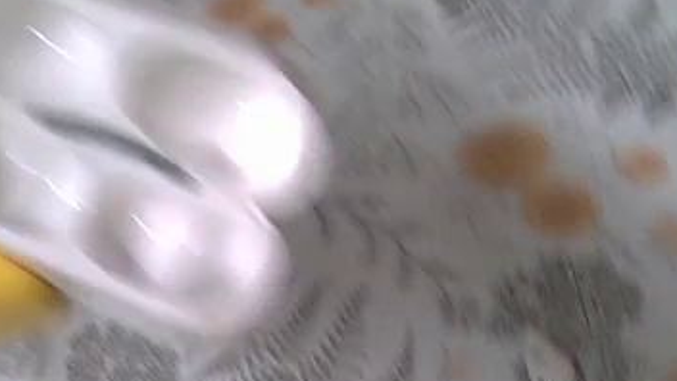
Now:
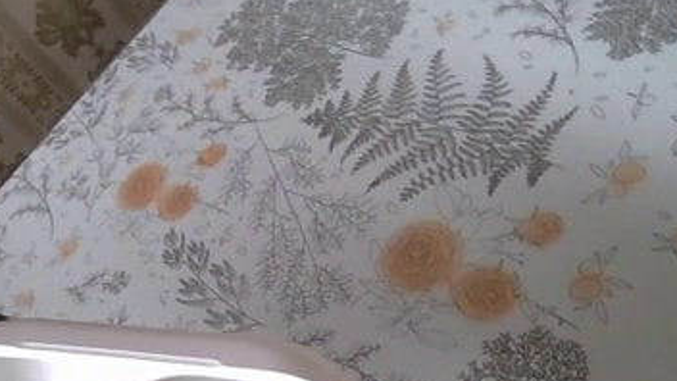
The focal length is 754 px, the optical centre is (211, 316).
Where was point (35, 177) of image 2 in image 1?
out of view
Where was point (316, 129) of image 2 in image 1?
[437, 3]
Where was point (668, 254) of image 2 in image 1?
out of view
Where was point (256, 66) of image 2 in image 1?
out of view
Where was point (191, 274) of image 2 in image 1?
hidden
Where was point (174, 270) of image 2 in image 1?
hidden
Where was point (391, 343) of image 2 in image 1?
[442, 228]
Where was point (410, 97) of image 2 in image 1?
[550, 0]
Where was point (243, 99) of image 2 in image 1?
out of view
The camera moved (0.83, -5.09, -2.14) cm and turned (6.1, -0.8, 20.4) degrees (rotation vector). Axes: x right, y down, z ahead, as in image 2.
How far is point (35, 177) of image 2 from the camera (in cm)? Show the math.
Same point in image 1: out of view, so can't triangulate
Depth by eye: about 59.4 cm
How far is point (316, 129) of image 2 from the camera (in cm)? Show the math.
Same point in image 1: (437, 3)
Lens distortion: small
With the camera's turn undone = (437, 3) rotated by (-6.1, 0.8, -20.4) degrees = (334, 33)
Shift in y = 33 - 129 = -96 px
Pixels from centre = 33 - 316 = -283 px
Depth = (focal length * move down - pixels from centre * move ahead) / shift = (754 * (-5.09) - (-283) * (-2.14)) / (-96) = (-3837.86 - 605.62) / (-96) = -4443.48 / (-96) = 46.3 cm
